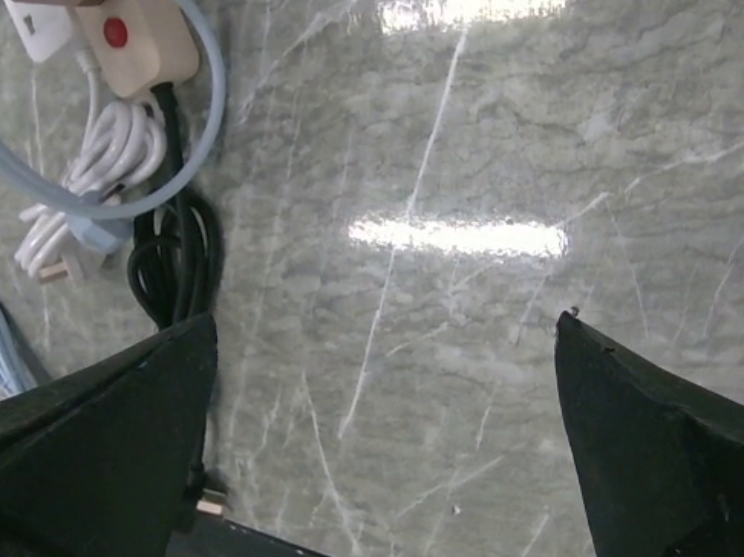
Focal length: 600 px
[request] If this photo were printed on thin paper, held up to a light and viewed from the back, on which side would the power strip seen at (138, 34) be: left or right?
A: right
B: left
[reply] A
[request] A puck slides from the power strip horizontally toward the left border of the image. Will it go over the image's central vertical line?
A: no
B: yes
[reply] A
